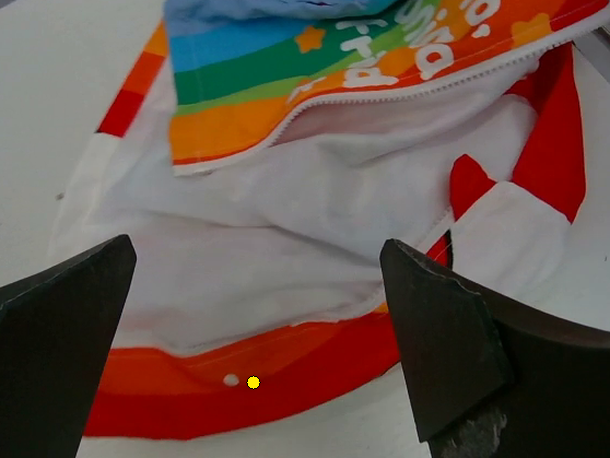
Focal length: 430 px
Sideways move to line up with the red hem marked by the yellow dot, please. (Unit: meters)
left 0.006m
